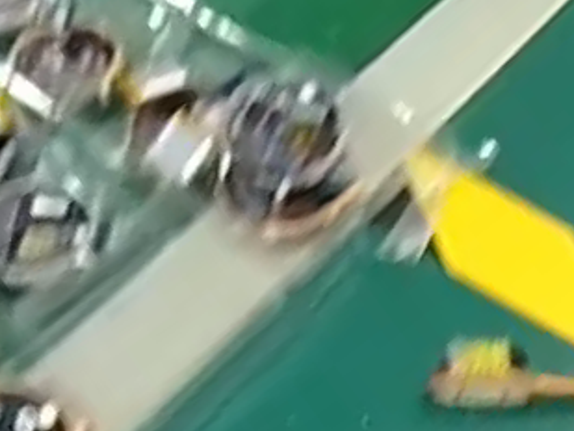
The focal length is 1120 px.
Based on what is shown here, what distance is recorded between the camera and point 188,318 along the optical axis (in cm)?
36.3

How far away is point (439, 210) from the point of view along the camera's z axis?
389mm

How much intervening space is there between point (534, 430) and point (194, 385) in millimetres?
109

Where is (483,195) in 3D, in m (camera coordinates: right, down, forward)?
(0.069, -0.007, 0.393)

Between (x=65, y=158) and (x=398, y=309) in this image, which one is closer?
(x=398, y=309)

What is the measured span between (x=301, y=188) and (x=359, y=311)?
47mm

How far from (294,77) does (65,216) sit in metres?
0.095

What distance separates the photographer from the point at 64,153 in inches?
17.09

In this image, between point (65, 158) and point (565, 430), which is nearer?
point (565, 430)

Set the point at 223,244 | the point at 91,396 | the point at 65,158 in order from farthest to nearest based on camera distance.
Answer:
the point at 65,158, the point at 223,244, the point at 91,396

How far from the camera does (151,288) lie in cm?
37.0

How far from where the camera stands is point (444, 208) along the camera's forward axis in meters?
0.390

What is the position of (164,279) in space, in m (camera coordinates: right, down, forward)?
(-0.040, 0.021, 0.372)

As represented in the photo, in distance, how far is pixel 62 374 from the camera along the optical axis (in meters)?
0.349

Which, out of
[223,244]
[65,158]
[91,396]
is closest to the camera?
[91,396]

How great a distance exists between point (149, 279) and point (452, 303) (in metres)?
0.101

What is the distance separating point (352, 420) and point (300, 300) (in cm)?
4.3

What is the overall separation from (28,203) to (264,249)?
88mm

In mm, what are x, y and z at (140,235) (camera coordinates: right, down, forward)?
(-49, 7, 385)

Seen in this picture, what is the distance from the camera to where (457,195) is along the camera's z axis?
1.286 ft

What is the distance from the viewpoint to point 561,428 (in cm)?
35.4

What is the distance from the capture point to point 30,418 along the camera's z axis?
13.47 inches

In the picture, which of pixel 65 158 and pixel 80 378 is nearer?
pixel 80 378
